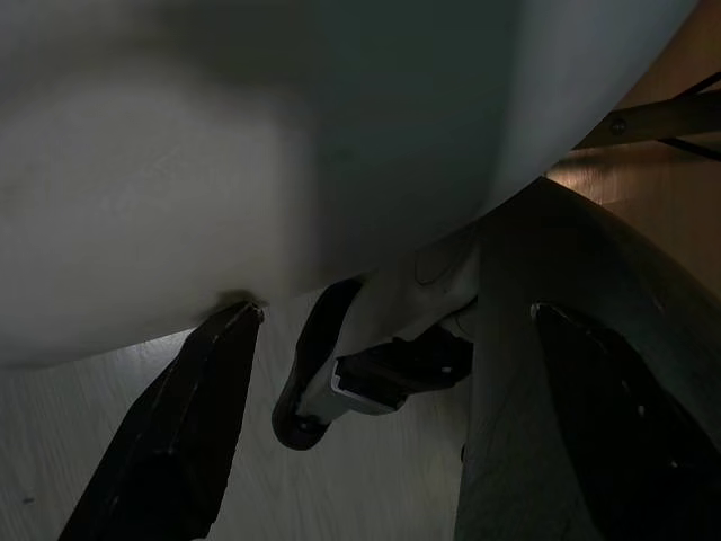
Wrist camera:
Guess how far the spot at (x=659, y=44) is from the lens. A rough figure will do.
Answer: 103 mm
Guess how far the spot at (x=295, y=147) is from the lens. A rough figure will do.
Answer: 84 mm
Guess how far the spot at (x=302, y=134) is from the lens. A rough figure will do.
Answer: 82 mm
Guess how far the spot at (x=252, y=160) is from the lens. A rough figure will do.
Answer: 83 mm
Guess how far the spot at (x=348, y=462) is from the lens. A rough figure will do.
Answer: 619 mm
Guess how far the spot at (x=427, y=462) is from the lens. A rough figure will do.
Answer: 649 mm
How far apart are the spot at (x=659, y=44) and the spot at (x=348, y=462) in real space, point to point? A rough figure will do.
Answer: 609 mm
